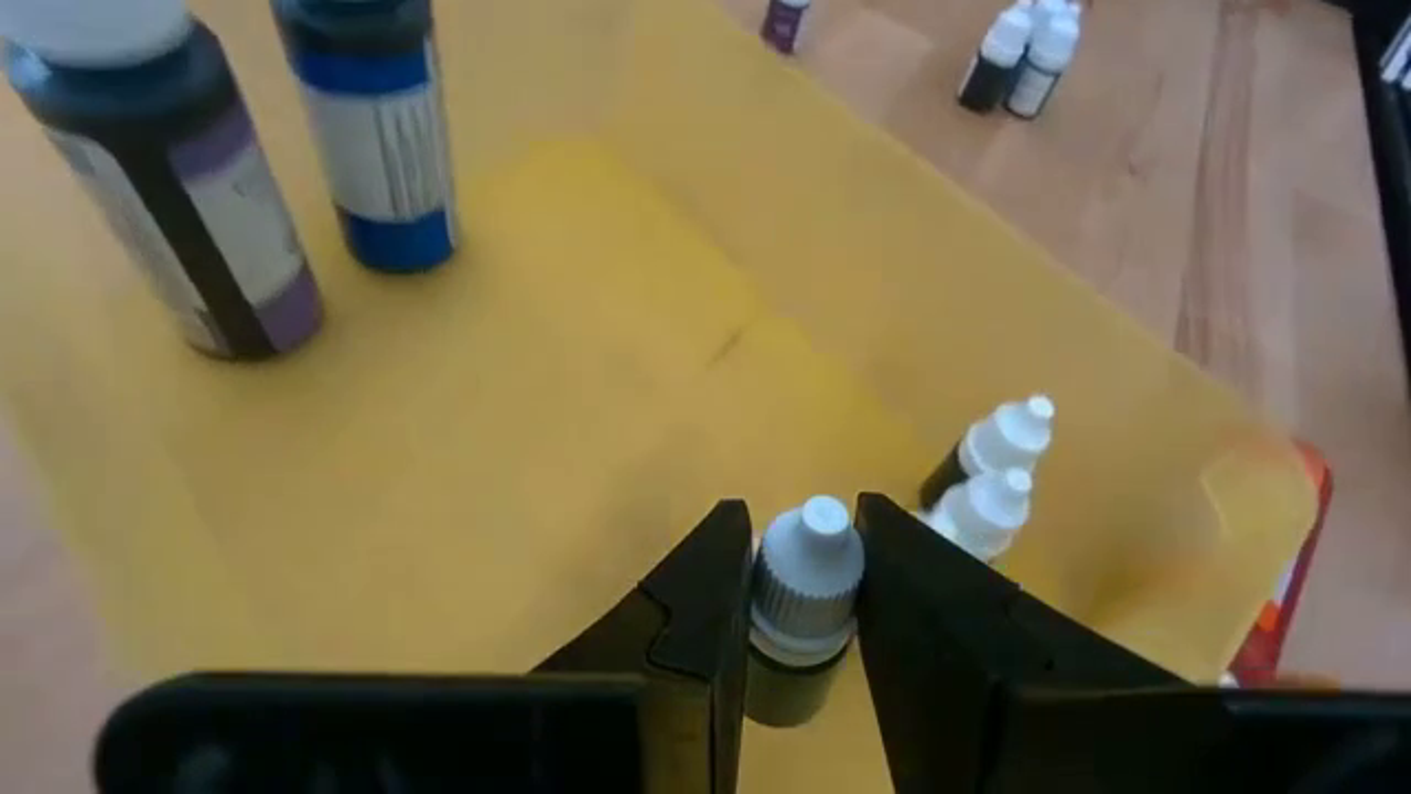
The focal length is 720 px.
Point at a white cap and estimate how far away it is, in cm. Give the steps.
Position in the image: (805, 583)
Opposite edges: (808, 501), (808, 664)
Size in pixels = 664 − 501 = 163 px
Actual size ≈ 2.1 cm
Depth = focal length × actual size / size in pixels = 720 × 2.1 / 163 = 9.3 cm
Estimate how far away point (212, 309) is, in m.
0.17
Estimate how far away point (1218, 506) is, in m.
0.16
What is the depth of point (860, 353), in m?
0.22
